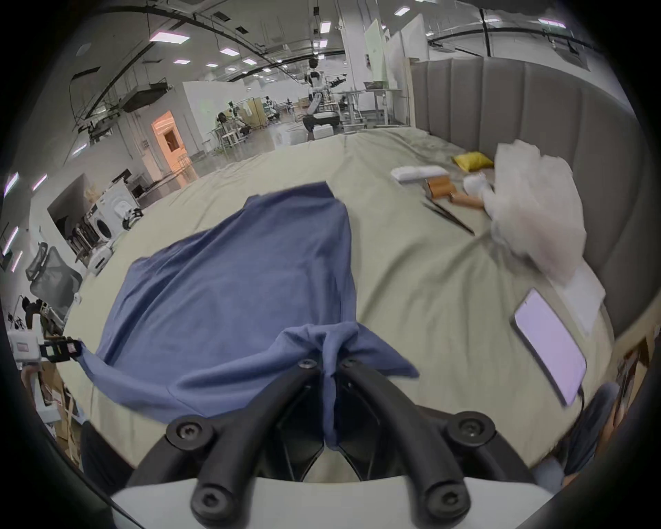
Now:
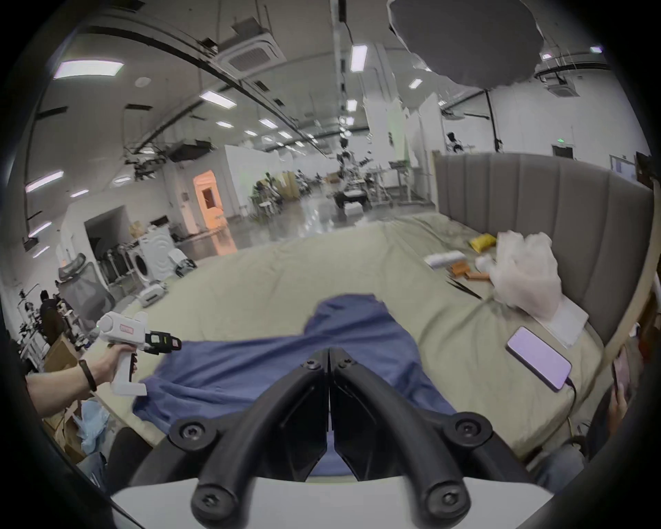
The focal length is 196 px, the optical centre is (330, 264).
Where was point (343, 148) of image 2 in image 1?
[312, 68]
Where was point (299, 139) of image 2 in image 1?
[267, 66]
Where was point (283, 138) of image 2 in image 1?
[248, 66]
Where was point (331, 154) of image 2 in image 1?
[303, 79]
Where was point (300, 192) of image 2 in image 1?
[268, 119]
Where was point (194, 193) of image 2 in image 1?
[154, 138]
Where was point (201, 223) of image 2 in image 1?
[165, 167]
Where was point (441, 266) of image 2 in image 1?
[414, 181]
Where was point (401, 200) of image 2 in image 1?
[377, 124]
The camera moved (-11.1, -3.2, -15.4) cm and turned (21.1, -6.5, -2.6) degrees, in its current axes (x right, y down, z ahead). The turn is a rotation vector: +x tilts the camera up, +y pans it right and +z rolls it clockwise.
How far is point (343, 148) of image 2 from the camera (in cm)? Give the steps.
In image 1: (312, 68)
Lens distortion: too large to triangulate
Depth by eye ≈ 371.5 cm
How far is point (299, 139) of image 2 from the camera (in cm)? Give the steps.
In image 1: (267, 66)
Lens distortion: too large to triangulate
Depth by eye ≈ 653.7 cm
